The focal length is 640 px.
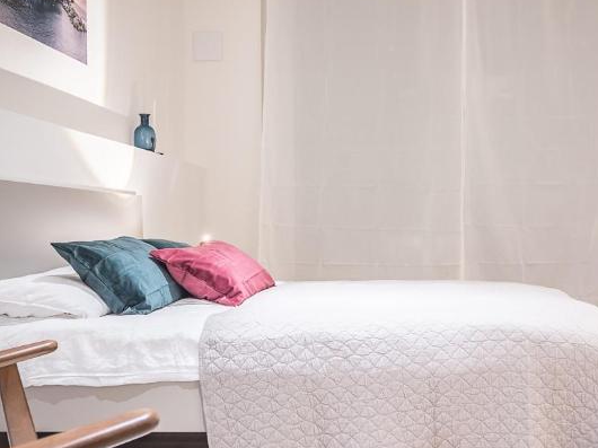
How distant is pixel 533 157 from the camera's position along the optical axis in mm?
4463

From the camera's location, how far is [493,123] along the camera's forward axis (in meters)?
4.50

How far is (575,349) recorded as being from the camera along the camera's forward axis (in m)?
1.88

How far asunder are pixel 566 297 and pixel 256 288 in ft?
4.36

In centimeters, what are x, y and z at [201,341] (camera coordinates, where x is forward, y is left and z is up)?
(206, 30, -37)

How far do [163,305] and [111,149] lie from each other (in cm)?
110

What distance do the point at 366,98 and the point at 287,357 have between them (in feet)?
9.76

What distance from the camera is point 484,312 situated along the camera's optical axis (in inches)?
82.5

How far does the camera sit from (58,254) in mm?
2718

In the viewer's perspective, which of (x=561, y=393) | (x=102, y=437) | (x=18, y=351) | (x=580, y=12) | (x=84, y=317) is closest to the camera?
(x=102, y=437)

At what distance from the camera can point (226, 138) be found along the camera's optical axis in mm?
4867

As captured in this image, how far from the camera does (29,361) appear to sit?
6.99 ft

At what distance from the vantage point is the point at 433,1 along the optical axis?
4574 millimetres

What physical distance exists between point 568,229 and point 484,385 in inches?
113

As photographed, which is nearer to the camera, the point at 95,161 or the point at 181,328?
the point at 181,328

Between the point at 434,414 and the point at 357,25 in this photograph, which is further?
the point at 357,25

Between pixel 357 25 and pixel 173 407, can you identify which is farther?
pixel 357 25

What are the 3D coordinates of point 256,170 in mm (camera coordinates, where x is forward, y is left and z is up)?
(4821, 294, 387)

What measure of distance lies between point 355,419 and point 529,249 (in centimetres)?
292

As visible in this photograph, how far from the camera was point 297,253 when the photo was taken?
4.68 metres

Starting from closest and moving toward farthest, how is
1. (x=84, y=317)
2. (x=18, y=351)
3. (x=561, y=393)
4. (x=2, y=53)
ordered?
(x=18, y=351)
(x=561, y=393)
(x=84, y=317)
(x=2, y=53)

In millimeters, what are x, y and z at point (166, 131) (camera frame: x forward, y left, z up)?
(4530, 880, 625)

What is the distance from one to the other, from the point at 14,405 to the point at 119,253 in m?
1.21
